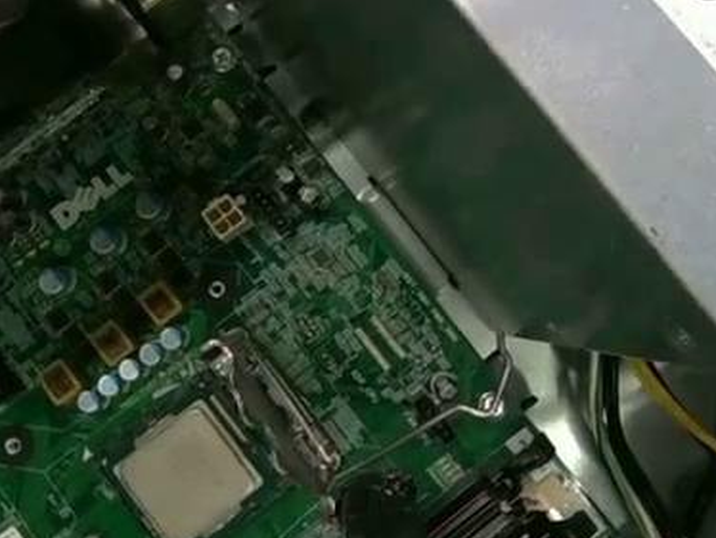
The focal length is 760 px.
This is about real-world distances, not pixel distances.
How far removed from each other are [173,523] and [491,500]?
0.09 metres

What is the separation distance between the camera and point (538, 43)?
0.291ft

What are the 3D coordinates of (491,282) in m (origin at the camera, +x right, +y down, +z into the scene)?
(0.033, 0.003, 0.192)

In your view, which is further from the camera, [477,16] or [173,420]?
[173,420]

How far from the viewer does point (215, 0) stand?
23.8 cm

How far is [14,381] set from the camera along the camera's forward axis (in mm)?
224

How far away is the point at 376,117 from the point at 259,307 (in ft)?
0.26

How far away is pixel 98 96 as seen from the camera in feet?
0.75

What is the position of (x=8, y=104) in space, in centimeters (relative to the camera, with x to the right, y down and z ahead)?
(-8.4, -3.9, 17.6)

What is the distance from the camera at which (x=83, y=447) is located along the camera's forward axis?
0.735 feet

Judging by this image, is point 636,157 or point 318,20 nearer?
point 636,157

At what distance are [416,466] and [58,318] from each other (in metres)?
0.12

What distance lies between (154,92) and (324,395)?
0.11 metres

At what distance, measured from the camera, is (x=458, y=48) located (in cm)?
9.8

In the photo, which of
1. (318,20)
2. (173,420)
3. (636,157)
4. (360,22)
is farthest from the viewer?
(173,420)

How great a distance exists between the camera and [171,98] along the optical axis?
23.0cm

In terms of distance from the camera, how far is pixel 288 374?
0.23 m

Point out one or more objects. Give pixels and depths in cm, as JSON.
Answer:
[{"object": "grey power supply", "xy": [584, 37], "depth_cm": 8.9}]
